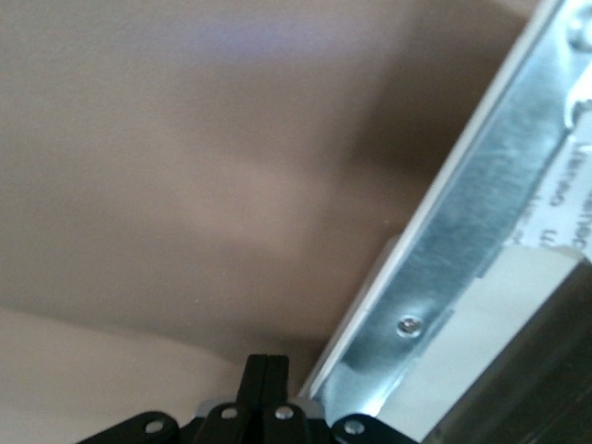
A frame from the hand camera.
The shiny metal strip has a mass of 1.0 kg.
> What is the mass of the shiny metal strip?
1.0 kg
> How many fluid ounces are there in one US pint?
16 fluid ounces
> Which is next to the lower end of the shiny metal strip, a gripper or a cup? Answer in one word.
Gripper
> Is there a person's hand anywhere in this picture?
No
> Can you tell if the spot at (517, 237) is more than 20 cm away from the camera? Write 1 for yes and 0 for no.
0
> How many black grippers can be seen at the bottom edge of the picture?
One
